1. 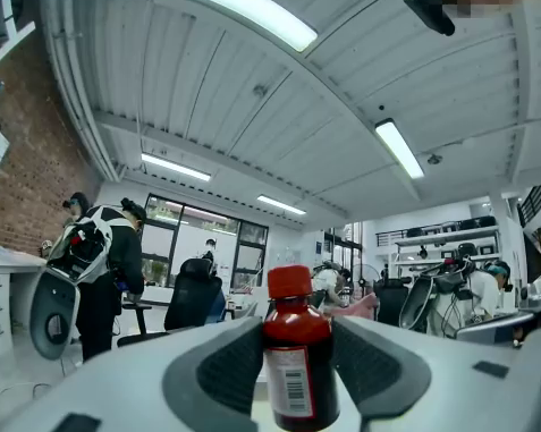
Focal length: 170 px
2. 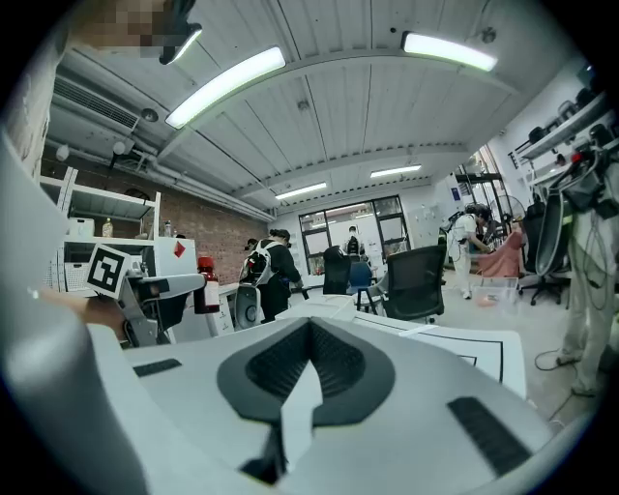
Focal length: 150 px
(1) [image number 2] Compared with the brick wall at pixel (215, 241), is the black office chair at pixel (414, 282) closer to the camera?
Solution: yes
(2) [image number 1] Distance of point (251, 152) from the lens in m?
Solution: around 2.72 meters
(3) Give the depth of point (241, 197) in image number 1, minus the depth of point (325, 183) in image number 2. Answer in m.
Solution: 1.52 meters
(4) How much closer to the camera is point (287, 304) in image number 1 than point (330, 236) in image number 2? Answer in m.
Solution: 4.42 meters
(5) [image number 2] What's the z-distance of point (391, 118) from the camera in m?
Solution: around 1.63 meters
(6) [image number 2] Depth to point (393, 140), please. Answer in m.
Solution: around 2.16 meters
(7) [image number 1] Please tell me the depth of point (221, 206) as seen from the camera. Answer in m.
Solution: around 4.58 meters
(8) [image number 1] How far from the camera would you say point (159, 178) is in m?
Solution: around 3.78 meters
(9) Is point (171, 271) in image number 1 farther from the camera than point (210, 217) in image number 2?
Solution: yes
